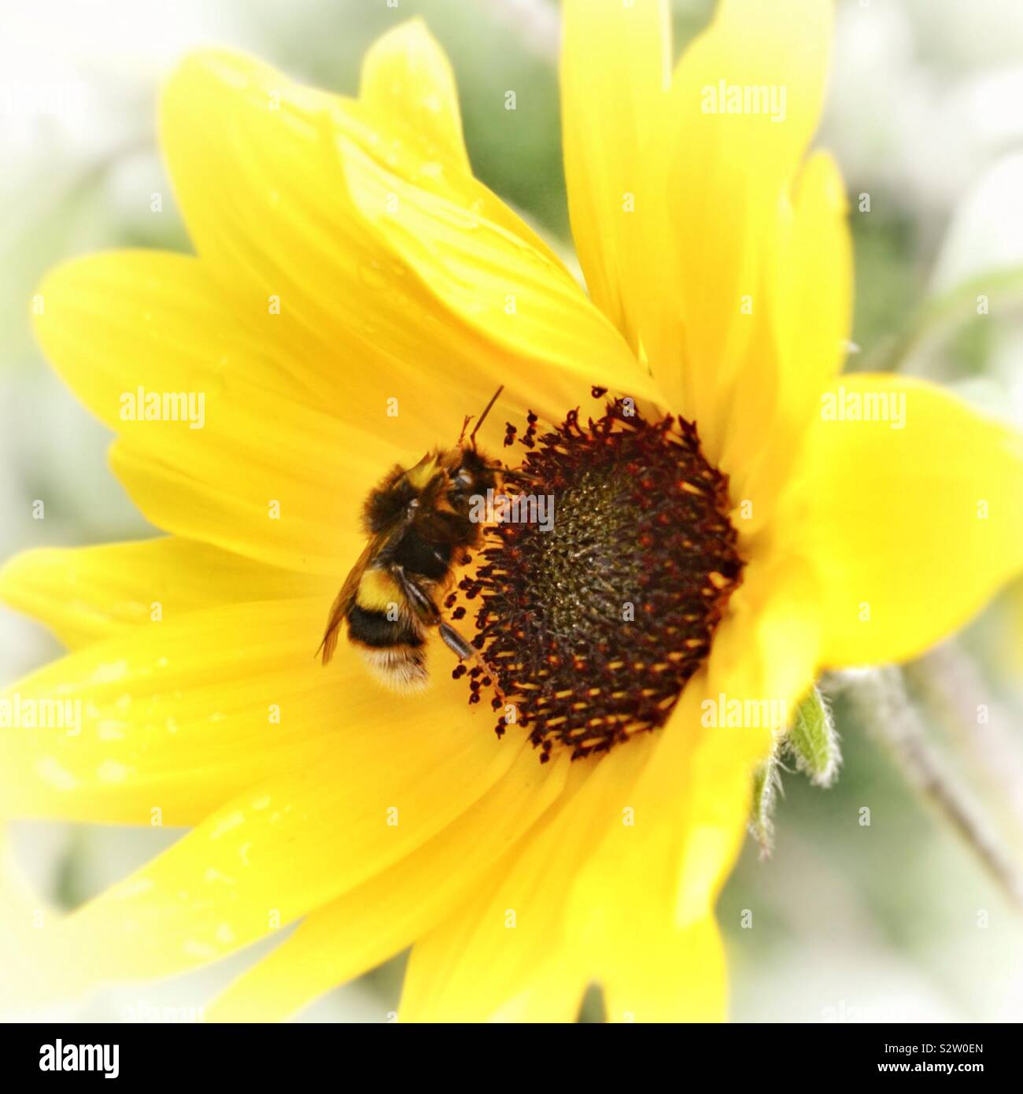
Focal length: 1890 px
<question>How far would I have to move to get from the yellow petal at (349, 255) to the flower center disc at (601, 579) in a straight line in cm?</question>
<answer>2.8 cm</answer>
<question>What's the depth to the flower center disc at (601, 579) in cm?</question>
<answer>13.0 cm</answer>
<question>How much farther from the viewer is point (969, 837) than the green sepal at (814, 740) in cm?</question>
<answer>2.6 cm</answer>
